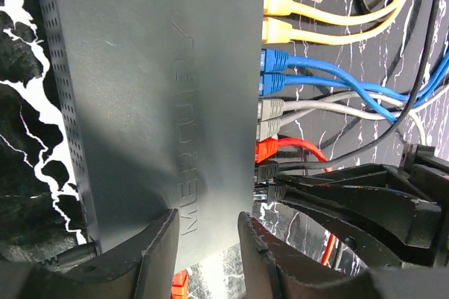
1. how far do I still have to push forward to be even with the red connector at (266, 148)
[mm] Roughly is fine.
64 millimetres
2. am I lined up on the red connector at (266, 148) to within 23 millimetres
Answer yes or no.
no
